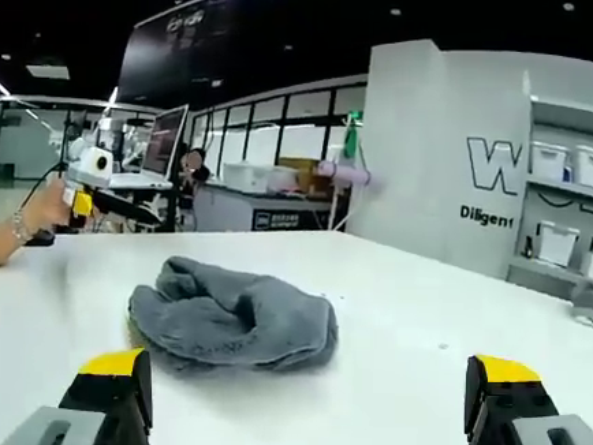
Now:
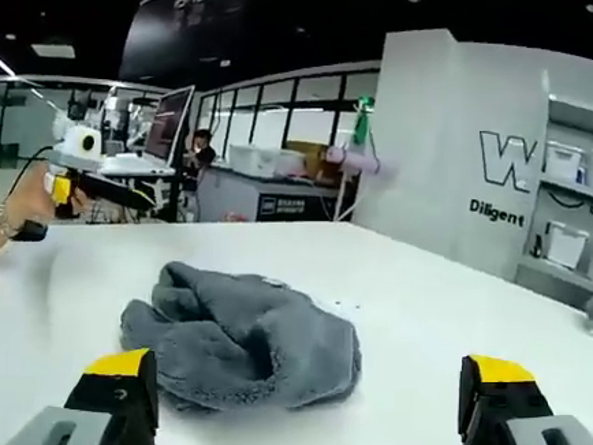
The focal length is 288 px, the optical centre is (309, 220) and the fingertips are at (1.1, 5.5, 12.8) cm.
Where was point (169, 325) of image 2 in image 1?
[171, 303]
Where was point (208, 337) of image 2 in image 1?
[204, 308]
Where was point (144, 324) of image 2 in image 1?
[148, 302]
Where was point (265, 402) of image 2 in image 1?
[250, 350]
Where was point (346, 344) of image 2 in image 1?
[321, 313]
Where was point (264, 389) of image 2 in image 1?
[248, 338]
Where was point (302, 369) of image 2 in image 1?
[281, 325]
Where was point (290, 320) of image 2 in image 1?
[272, 290]
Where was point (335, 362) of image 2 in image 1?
[310, 324]
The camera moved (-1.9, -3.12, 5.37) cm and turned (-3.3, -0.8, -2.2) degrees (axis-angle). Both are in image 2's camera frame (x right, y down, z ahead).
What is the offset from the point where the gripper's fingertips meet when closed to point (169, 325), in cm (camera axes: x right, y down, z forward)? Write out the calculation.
In image 1: (171, 303)
Lens distortion: too large to triangulate
Estimated depth ≈ 23.3 cm
Right of the camera ≈ -13.0 cm
Down from the camera ≈ 9.7 cm
Offset = (right, down, depth) − fingertips = (-13.0, 9.7, 23.3) − (1.1, 5.5, 12.8) = (-14.1, 4.2, 10.5) cm
Between the fingers? no
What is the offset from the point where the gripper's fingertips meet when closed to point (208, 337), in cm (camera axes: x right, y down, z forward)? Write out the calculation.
In image 1: (204, 308)
Lens distortion: too large to triangulate
Estimated depth ≈ 21.9 cm
Right of the camera ≈ -8.5 cm
Down from the camera ≈ 9.9 cm
Offset = (right, down, depth) − fingertips = (-8.5, 9.9, 21.9) − (1.1, 5.5, 12.8) = (-9.6, 4.4, 9.1) cm
Between the fingers? no
